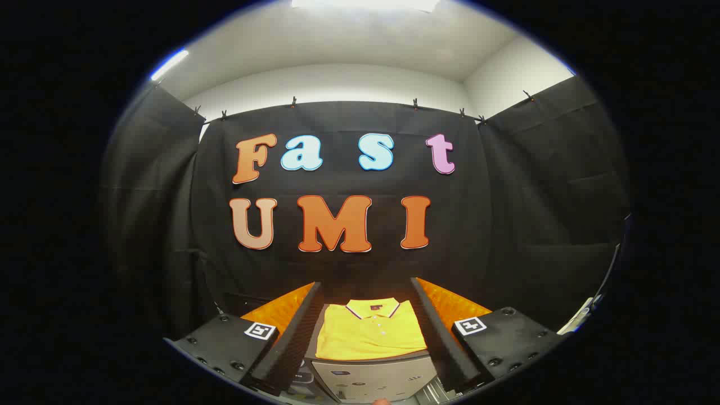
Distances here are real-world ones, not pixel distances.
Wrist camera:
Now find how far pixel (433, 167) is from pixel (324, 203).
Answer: About 67.2 centimeters.
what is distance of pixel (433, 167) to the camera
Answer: About 101.2 centimeters.
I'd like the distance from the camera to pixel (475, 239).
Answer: About 98.5 centimeters.
